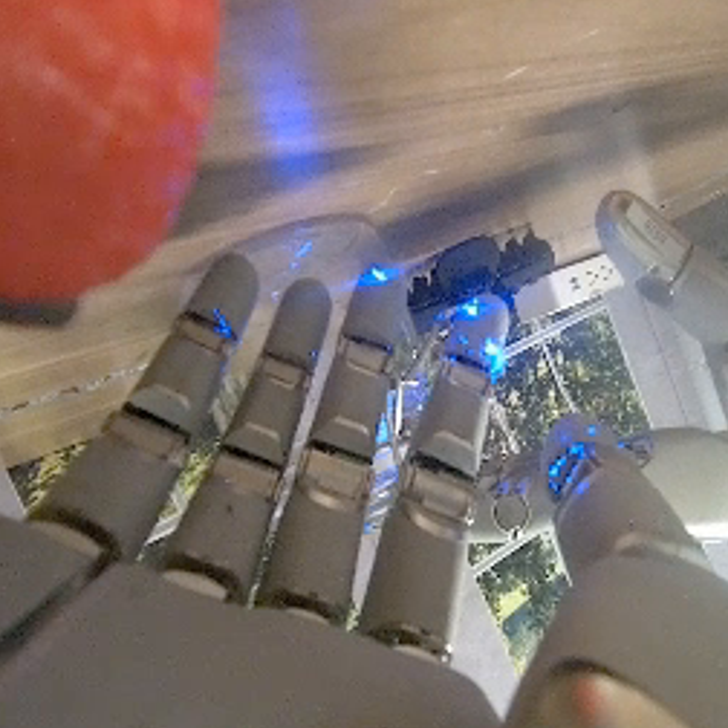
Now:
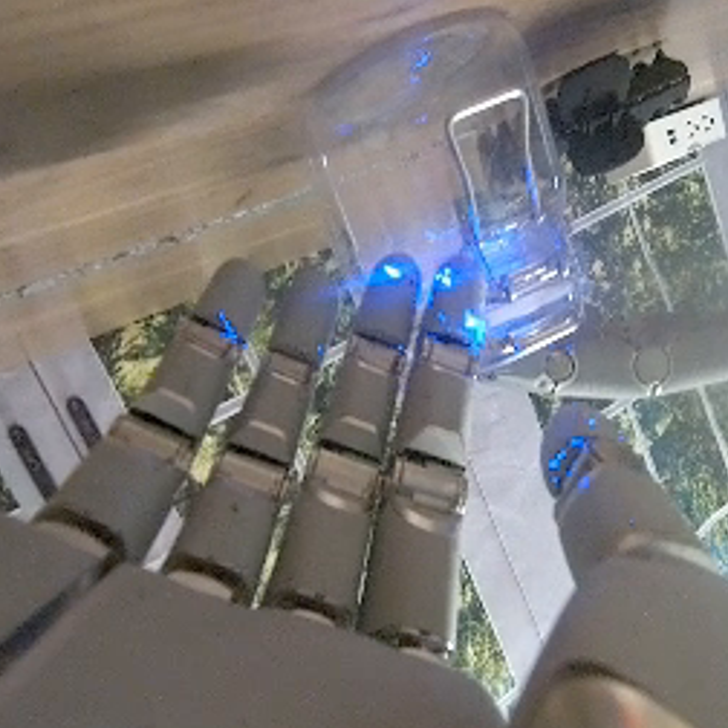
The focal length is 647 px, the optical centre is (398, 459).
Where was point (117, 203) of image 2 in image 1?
[7, 369]
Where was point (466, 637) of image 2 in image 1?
out of view
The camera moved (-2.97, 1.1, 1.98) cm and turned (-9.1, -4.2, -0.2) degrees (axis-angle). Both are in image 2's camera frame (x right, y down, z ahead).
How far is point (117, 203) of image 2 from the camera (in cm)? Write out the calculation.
Same point in image 1: (7, 369)
Lens distortion: small, but non-square pixels can throw off triangulation
Depth ~ 21.3 cm
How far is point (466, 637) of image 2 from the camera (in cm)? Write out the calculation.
Same point in image 1: out of view, so can't triangulate
Depth ~ 68.1 cm
